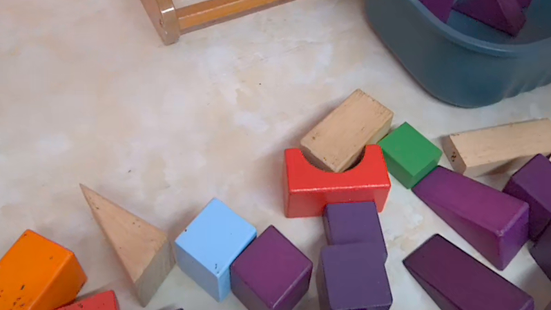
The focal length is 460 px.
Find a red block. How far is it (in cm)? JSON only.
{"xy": [316, 188], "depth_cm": 25.5}
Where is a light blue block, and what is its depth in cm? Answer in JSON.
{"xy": [219, 234], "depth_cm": 23.1}
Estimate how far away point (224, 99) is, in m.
0.332
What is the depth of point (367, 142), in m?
0.278
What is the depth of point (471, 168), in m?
0.286
